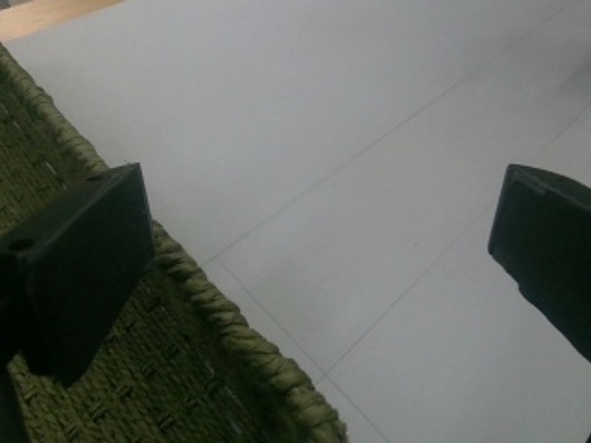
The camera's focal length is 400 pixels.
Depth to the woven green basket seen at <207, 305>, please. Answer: about 9.4 centimeters
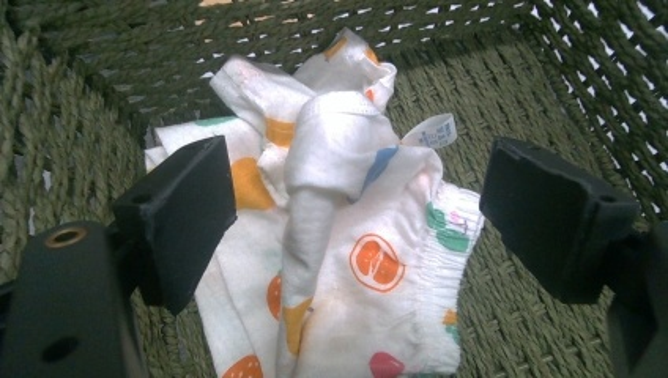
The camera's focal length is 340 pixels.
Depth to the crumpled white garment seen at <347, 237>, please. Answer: about 16.7 centimeters
